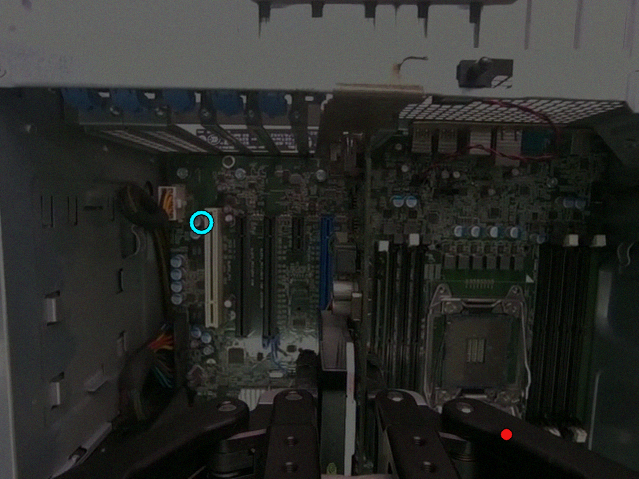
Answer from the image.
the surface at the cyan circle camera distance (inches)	11
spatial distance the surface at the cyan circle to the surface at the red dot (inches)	9
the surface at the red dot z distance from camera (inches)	3
